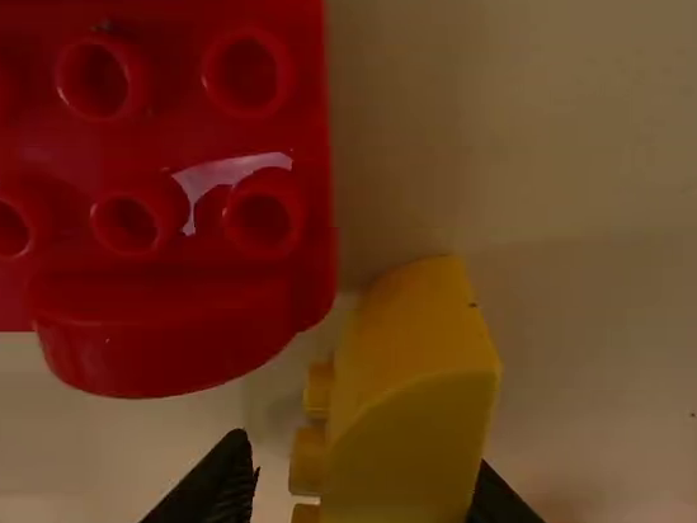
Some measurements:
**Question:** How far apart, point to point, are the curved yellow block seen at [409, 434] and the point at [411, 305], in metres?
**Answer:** 0.019 m

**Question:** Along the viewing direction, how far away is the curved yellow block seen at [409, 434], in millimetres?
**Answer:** 61 mm

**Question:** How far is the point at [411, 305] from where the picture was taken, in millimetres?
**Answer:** 72 mm

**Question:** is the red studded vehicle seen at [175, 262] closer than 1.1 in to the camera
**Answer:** no

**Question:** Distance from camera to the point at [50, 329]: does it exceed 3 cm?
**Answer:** yes

